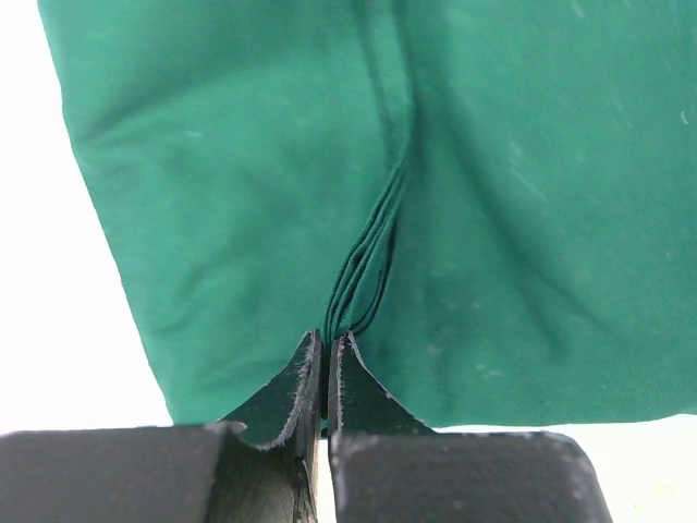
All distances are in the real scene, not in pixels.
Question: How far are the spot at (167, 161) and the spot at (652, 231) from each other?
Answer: 18.5 cm

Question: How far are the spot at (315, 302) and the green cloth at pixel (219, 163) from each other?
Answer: 6.7 cm

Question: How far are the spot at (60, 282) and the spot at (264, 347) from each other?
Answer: 13.5 cm

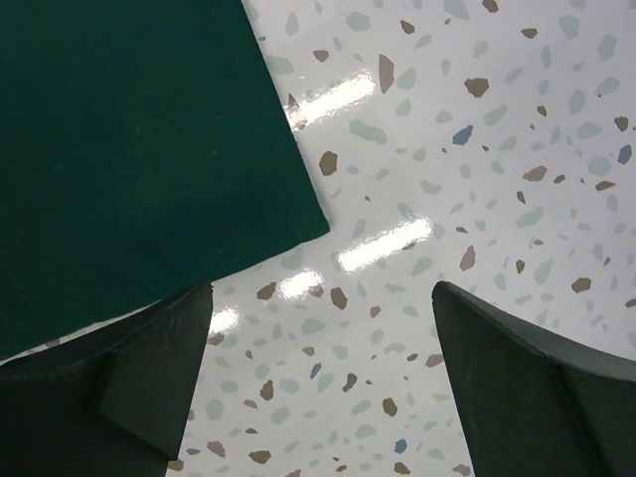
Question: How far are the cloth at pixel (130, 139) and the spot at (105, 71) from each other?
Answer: 4.9 cm

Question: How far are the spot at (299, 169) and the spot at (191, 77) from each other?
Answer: 10.2 cm

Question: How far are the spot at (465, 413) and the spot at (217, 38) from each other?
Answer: 28.2 cm

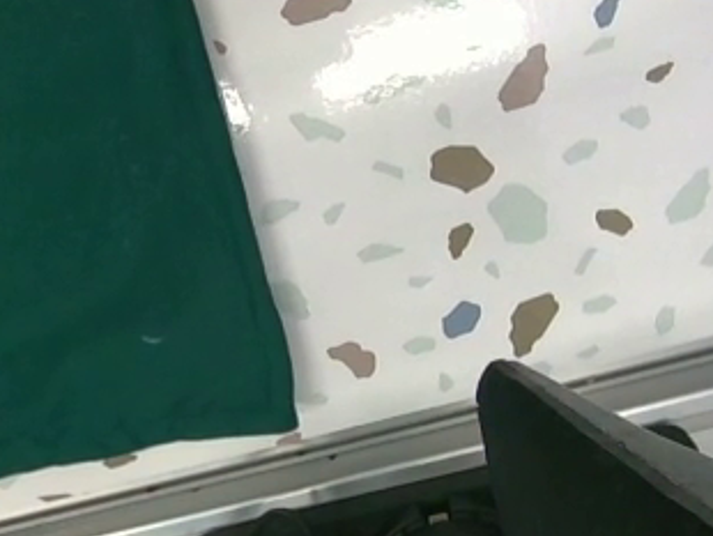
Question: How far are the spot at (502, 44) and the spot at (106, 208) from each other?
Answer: 13.8 cm

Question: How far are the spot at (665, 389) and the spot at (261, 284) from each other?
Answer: 16.1 cm

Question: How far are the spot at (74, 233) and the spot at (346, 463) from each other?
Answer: 14.0 cm

